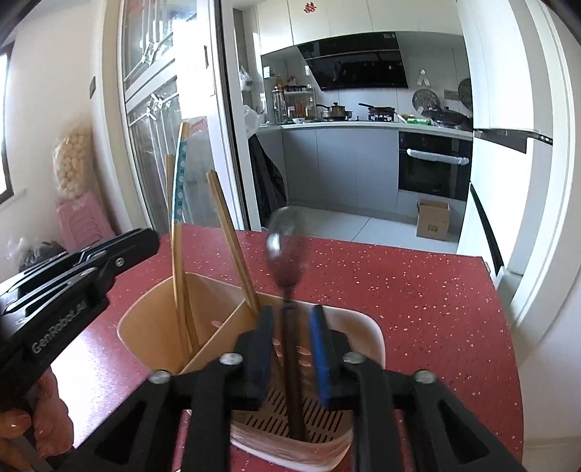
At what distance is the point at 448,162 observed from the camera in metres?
1.332

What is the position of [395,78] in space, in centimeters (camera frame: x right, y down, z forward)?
(92.5, -141.7, 163.0)

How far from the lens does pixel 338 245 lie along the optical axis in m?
0.455

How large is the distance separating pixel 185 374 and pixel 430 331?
0.276m

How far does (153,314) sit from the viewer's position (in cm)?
14.5

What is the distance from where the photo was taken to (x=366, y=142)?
165.5 cm

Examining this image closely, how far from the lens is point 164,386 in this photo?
57 millimetres

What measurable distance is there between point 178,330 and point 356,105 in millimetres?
2366

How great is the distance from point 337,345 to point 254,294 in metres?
0.072

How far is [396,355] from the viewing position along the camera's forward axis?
219 mm

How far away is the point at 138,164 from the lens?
87.1 cm

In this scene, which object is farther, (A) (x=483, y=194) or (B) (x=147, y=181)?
(B) (x=147, y=181)

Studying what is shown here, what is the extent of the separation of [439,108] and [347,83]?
38.06 inches

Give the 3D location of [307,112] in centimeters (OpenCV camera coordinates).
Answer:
(17.5, -128.2, 224.3)

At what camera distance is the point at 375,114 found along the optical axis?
1728mm

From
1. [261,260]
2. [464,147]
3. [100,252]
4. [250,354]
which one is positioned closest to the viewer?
[250,354]

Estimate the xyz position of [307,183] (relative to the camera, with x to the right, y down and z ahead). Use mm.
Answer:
(153, -478, 2119)

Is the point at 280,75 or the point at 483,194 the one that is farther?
the point at 280,75

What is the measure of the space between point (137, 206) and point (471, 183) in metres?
1.663

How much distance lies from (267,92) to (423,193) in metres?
1.744

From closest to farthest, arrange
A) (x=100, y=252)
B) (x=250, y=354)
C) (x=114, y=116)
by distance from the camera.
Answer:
(x=250, y=354) < (x=100, y=252) < (x=114, y=116)

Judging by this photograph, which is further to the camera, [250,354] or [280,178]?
[280,178]

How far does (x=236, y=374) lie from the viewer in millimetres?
69
